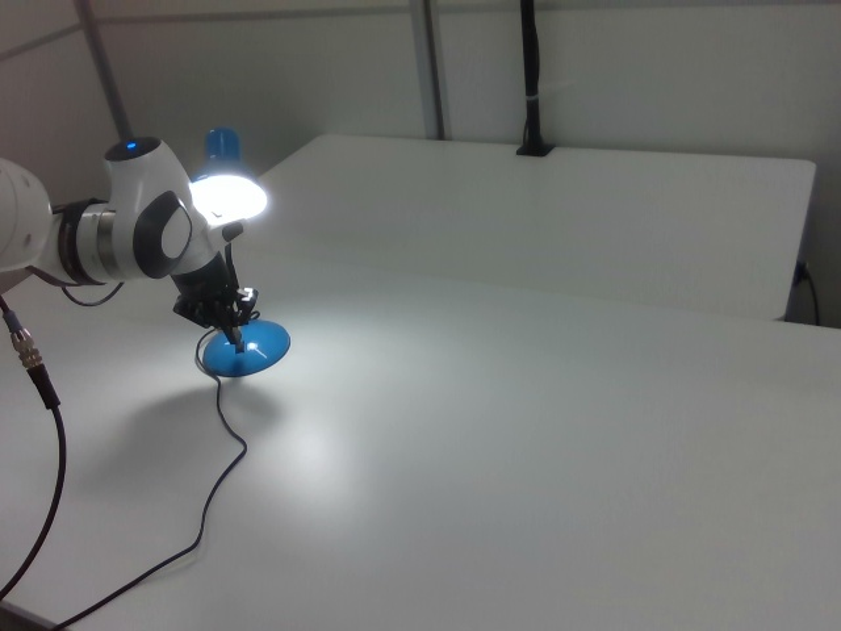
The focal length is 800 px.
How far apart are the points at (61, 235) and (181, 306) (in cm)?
25.6
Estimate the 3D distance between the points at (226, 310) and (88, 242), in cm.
26.7
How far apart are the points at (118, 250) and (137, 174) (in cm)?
9.7
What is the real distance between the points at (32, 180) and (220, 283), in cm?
39.3
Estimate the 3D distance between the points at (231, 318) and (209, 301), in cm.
4.9
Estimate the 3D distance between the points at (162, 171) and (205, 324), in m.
0.289
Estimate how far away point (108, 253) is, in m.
0.931
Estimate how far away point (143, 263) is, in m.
0.936
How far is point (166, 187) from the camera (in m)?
0.980
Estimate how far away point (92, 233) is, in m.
0.933
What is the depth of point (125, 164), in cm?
95.1
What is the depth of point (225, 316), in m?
1.169
